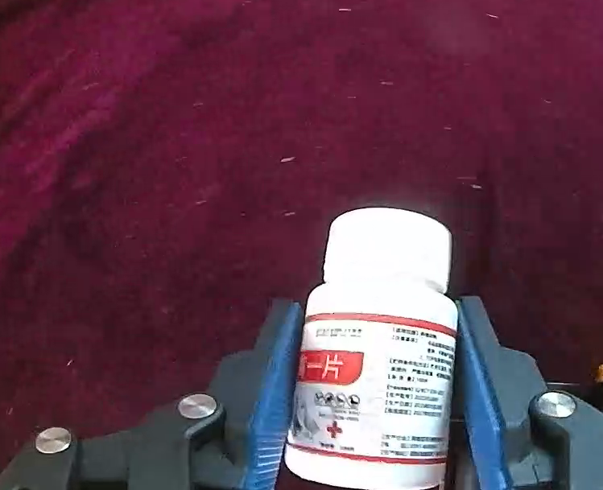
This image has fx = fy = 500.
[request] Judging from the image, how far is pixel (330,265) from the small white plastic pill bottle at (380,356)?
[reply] 0.026 meters
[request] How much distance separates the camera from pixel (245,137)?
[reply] 0.156 meters
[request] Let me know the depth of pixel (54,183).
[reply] 0.162 meters
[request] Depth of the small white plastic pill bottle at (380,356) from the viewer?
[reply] 0.095 meters
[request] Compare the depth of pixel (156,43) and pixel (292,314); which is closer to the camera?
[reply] pixel (292,314)
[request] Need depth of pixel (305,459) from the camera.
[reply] 0.096 meters
